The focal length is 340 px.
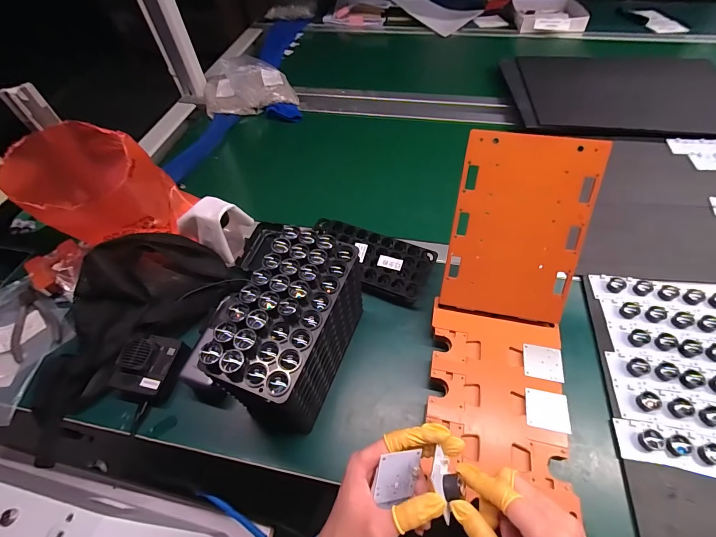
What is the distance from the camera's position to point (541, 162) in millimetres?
413

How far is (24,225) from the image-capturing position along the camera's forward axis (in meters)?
0.547

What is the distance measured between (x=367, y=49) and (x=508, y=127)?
1.978 ft

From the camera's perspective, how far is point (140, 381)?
44.9cm

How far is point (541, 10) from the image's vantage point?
1130 mm

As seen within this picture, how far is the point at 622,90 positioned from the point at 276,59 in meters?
0.928

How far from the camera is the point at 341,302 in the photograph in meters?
0.414

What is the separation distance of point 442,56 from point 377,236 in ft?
2.707

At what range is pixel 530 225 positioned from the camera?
17.19 inches

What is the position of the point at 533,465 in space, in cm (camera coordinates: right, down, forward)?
(19.5, 21.9, 37.9)

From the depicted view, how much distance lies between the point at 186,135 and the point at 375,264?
2.201 ft

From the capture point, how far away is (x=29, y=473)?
0.562 meters

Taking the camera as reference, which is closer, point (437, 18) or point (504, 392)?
point (504, 392)

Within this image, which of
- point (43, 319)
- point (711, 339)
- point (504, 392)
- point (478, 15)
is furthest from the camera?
point (478, 15)

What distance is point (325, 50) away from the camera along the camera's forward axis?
111.1cm

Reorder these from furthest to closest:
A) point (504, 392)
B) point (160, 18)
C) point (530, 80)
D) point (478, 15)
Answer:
point (478, 15) → point (530, 80) → point (160, 18) → point (504, 392)

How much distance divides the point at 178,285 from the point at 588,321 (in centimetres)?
62.3

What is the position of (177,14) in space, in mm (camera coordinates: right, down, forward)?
(-405, -571, 768)

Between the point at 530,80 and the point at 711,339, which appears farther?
the point at 530,80

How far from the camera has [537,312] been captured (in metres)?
0.463

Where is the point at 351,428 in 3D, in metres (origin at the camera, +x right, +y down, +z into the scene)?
(-0.009, 0.213, 0.456)

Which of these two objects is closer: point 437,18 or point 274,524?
point 274,524

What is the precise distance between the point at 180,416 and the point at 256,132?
0.699m
